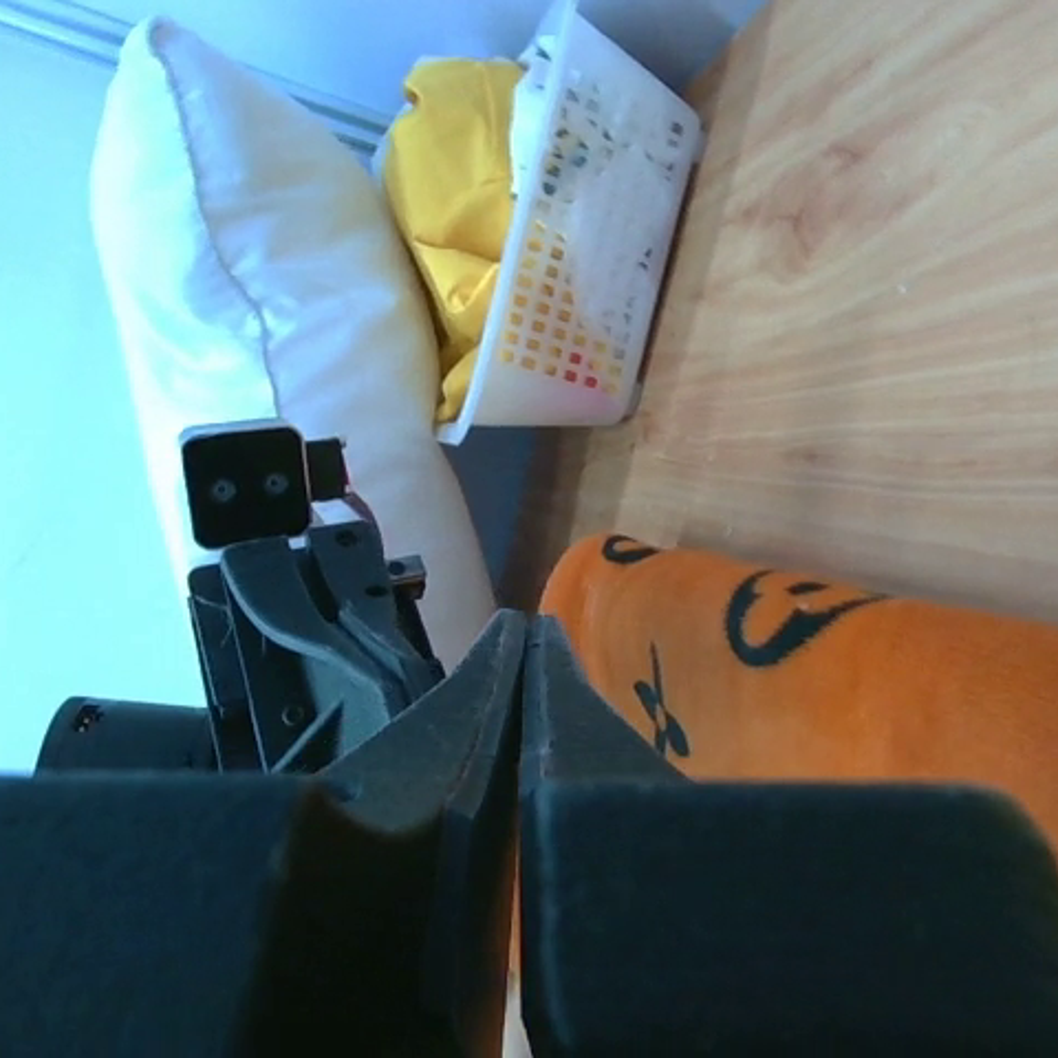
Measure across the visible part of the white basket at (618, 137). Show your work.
True size ≈ 21.3 cm
Opposite edges: (535, 423), (627, 55)
Size in pixels = √((627 − 535)² + (423 − 55)²) = 379 px
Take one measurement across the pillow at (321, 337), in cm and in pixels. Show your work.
True size ≈ 18.6 cm
Opposite edges: (131, 381), (426, 313)
Size in pixels = √((426 − 131)² + (381 − 313)²) = 303 px
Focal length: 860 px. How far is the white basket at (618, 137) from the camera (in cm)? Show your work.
Depth = focal length × true size ÷ size in pixels = 860 × 21.3 ÷ 379 = 48.3 cm
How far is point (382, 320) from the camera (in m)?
0.513
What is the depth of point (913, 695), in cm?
16.9
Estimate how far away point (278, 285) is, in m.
0.487
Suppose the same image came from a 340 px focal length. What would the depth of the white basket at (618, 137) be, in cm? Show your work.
Depth = focal length × true size ÷ size in pixels = 340 × 21.3 ÷ 379 = 19.1 cm
